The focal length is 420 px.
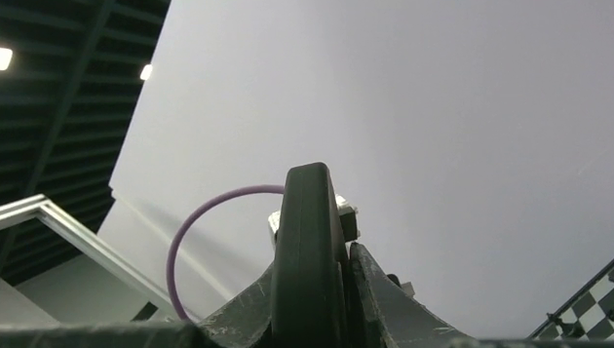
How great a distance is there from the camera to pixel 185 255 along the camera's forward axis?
1046 millimetres

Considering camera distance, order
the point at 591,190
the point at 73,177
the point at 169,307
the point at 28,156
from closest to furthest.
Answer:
the point at 591,190 < the point at 169,307 < the point at 28,156 < the point at 73,177

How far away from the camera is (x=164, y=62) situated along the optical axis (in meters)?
0.916

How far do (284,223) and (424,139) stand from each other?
632 mm

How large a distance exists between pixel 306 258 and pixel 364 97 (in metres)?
0.658

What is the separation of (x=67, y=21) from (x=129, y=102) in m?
0.885

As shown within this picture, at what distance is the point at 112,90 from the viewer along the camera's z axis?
3.064m

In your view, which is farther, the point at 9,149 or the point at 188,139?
the point at 9,149

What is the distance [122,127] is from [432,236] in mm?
3180

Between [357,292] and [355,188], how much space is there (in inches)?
26.64

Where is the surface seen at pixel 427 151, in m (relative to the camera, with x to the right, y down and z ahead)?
(0.201, -0.037, 0.700)

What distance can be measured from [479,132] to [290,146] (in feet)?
1.122

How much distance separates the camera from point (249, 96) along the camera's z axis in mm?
837

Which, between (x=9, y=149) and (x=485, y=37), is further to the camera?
(x=9, y=149)

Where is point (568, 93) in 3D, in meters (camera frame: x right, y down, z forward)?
(0.386, -0.120, 0.608)

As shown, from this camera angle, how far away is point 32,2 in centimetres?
227.9

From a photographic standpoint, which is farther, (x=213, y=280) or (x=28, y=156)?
(x=28, y=156)

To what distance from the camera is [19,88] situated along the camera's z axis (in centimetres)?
243.7

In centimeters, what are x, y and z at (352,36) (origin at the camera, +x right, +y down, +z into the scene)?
(7.6, -22.7, 71.2)

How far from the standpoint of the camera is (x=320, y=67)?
2.467 feet

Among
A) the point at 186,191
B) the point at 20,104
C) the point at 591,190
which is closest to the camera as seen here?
the point at 591,190

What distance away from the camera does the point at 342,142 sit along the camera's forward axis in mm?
766

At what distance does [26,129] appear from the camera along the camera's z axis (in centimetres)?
262.7
